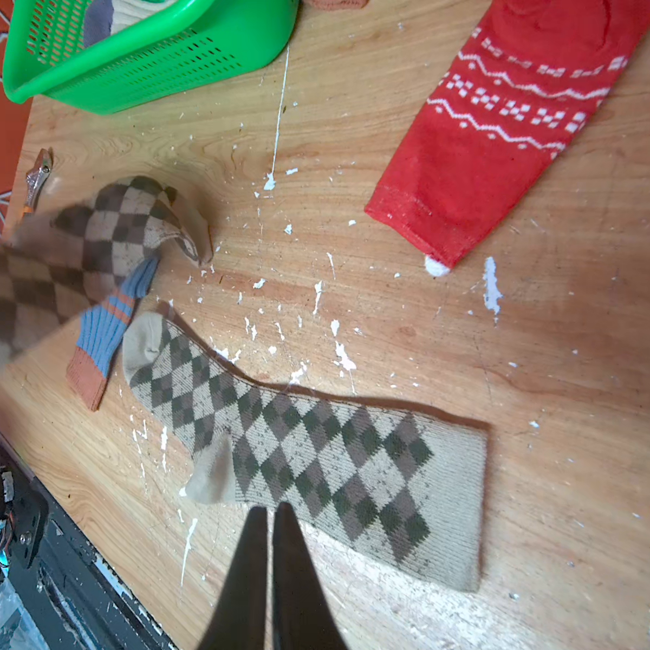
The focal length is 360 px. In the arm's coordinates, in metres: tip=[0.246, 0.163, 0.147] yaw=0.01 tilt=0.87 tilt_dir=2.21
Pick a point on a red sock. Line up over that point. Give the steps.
Red sock: pixel (533, 73)
Going straight down, the gripper lands at: (412, 460)
Error right in the image ≈ 0.077 m
Error up in the image ≈ 0.188 m
Image right, in the arm's axes = (cos(yaw), sin(yaw)) = (cos(0.01), sin(0.01)) = (1.000, 0.010)
Image up, in the arm's axes = (-sin(yaw), cos(yaw)) = (-0.010, 1.000)
Move = error right × image right + error up × image up = 0.077 × (1.000, 0.010) + 0.188 × (-0.010, 1.000) = (0.075, 0.189) m
Goal = tip + move = (0.246, 0.163) + (0.075, 0.189) = (0.321, 0.352) m
Length of the move = √(0.075² + 0.189²) = 0.203 m
Lined up to begin with (within 0.02 m)? 0.203 ≥ 0.02, so no
